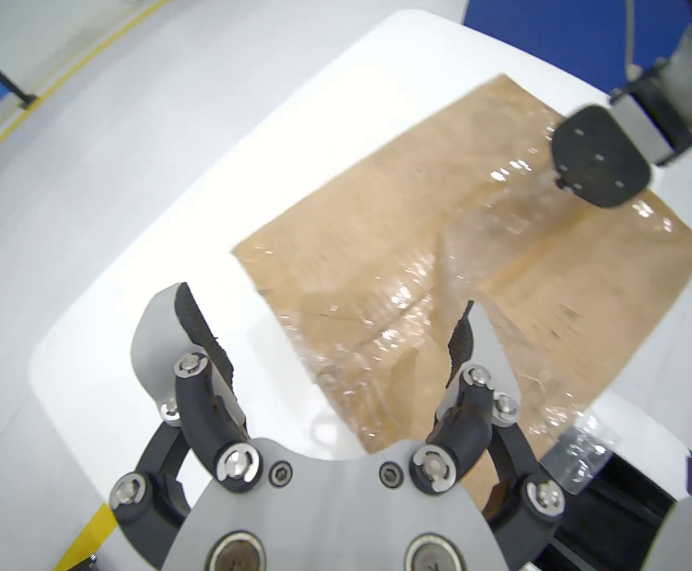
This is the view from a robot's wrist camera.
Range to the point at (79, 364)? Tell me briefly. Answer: Roughly 327 millimeters from the viewpoint.
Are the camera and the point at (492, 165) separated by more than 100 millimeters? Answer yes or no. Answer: yes
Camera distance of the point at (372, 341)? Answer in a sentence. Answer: That's 177 millimeters.
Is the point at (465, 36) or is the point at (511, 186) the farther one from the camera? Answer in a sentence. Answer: That would be the point at (465, 36).
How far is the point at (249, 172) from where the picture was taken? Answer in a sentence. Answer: I'd estimate 419 millimeters.
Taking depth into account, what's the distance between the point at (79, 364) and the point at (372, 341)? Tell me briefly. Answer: Somewhere around 424 millimeters.
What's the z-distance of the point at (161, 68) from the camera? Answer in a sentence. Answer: That's 1531 millimeters.
